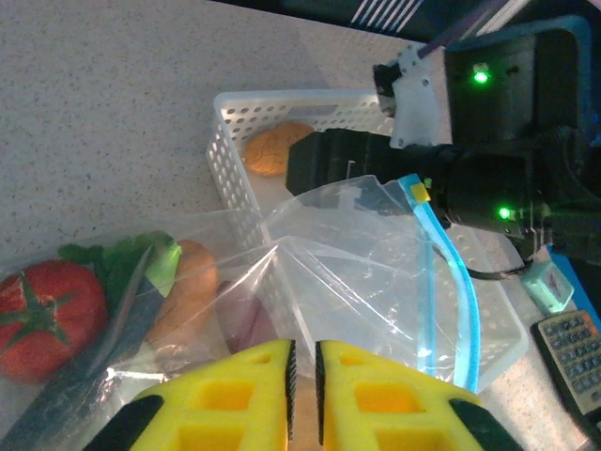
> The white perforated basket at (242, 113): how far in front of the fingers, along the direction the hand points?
0.305 m
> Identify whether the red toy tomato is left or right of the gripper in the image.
left
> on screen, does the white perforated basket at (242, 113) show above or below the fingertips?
above
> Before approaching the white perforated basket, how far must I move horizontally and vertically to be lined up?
left: 0.064 m and up: 0.007 m
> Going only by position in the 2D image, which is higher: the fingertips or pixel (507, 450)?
the fingertips
